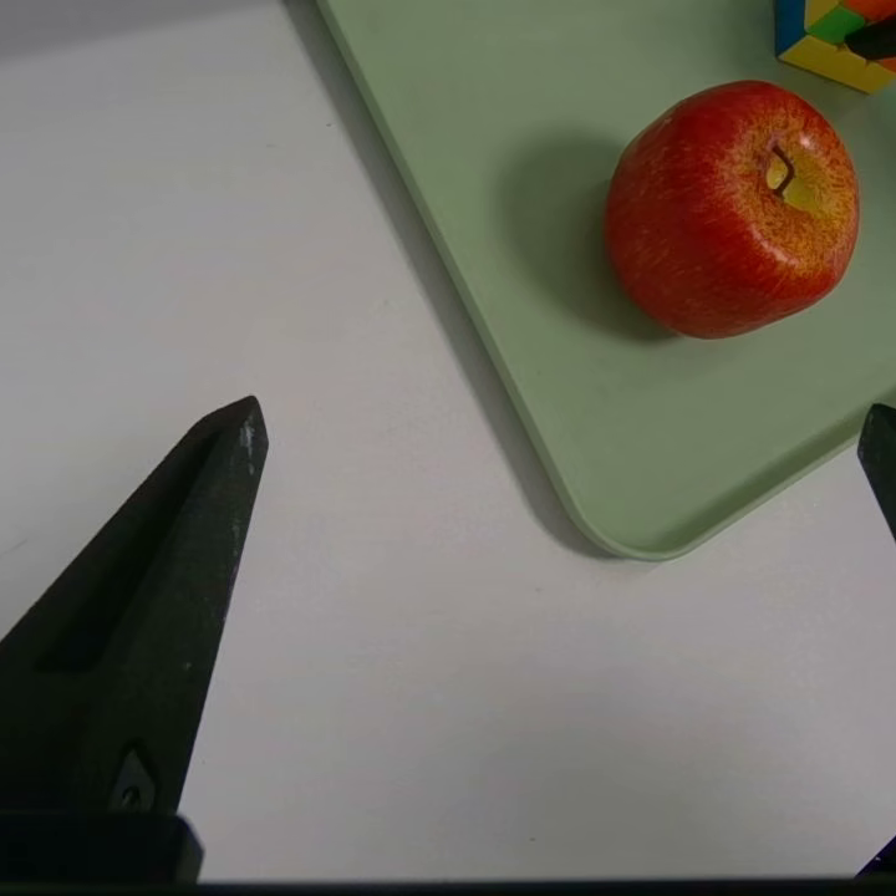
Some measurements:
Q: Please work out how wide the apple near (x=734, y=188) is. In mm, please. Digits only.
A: 80
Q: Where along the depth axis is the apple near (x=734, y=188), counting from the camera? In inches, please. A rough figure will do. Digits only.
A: 9
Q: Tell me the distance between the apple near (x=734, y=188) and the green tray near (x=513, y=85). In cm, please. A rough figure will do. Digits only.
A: 10
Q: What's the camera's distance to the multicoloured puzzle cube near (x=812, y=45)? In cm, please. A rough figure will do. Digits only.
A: 33
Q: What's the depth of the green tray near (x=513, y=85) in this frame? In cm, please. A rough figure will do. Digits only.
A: 29
